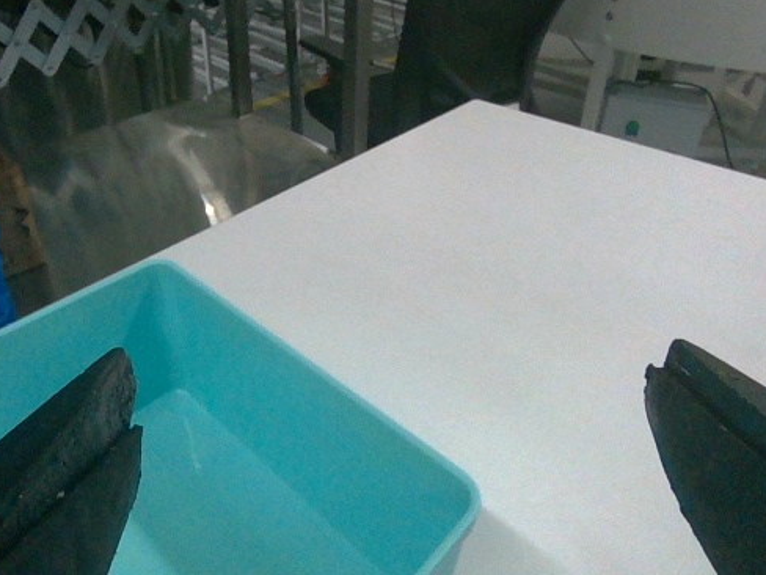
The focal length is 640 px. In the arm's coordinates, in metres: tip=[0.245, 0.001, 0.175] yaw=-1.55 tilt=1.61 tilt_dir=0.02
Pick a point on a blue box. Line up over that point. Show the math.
Blue box: at (346, 420)
Going straight down, the gripper lands: below the image
Offset right in the image ≈ -0.009 m
Offset up in the image ≈ 0.136 m
Image right, in the arm's axes = (cos(yaw), sin(yaw)) = (cos(-1.55), sin(-1.55)) = (0.021, -1.000)
Image up, in the arm's axes = (-sin(yaw), cos(yaw)) = (1.000, 0.021)
Move = offset right × image right + offset up × image up = -0.009 × (0.021, -1.000) + 0.136 × (1.000, 0.021) = (0.136, 0.012) m
Target = tip + move = (0.245, 0.001) + (0.136, 0.012) = (0.381, 0.013) m
Distance to move = √(0.136² + 0.012²) = 0.137 m
Lined up already (within 0.02 m)? 0.137 ≥ 0.02, so no
